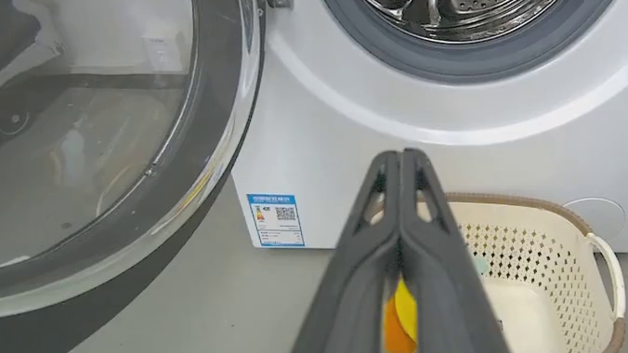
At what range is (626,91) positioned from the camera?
454 millimetres

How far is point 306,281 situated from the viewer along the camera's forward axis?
0.722m

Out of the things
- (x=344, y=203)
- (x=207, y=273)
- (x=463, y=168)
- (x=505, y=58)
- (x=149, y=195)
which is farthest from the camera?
(x=207, y=273)

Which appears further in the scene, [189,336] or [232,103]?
[189,336]

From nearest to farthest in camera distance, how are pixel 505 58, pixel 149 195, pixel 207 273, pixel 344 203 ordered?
pixel 149 195, pixel 505 58, pixel 344 203, pixel 207 273

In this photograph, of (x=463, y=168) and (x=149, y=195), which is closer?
(x=149, y=195)

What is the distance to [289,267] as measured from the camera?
74.9cm

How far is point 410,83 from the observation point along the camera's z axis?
53.0cm

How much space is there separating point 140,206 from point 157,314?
1.330 feet

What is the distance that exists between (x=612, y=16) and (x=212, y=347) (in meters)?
0.650

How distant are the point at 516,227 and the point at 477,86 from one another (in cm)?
21.1

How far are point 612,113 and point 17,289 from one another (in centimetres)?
55.5

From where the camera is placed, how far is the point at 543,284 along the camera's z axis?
0.608 meters

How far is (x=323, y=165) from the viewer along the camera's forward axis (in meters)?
0.613

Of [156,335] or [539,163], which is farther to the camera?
[156,335]

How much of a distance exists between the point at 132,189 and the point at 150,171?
1.9 centimetres

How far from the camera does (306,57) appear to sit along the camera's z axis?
0.536 meters

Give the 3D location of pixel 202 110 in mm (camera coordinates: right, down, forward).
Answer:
(-90, -55, 395)

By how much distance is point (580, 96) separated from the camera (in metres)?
0.486

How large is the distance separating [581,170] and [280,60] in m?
0.401

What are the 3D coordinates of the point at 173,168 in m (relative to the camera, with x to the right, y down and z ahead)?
(-0.111, -0.007, 0.396)

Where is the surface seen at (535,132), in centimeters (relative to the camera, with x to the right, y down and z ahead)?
(26.7, -5.2, 51.5)

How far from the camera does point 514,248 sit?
2.005 ft
